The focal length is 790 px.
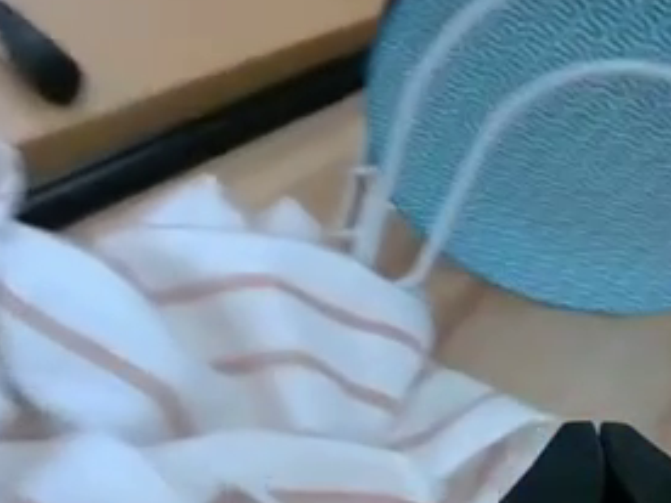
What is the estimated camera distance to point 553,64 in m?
0.312

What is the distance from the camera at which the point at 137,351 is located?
0.319 meters

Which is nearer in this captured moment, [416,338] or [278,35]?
[416,338]

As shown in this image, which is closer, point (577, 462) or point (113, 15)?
point (577, 462)

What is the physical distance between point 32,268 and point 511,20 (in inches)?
8.36

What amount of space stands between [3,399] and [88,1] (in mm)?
523

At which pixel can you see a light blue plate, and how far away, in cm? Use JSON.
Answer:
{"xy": [645, 105], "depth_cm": 30.8}

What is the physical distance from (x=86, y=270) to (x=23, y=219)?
15.8 centimetres

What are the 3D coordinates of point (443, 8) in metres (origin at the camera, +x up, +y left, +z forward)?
(0.095, -0.044, 0.317)

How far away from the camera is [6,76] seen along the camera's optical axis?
623mm

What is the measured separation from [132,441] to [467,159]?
0.173 metres

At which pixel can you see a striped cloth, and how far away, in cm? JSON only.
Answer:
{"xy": [88, 443], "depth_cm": 28.9}

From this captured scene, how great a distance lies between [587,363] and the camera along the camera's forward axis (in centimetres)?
37.4

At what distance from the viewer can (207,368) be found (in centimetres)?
31.5

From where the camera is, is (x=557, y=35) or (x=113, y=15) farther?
(x=113, y=15)

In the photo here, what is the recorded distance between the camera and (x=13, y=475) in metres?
0.300

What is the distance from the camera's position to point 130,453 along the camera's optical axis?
285 millimetres

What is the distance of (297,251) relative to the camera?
0.358 meters

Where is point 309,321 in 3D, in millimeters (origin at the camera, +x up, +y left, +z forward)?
(-29, 9, 333)
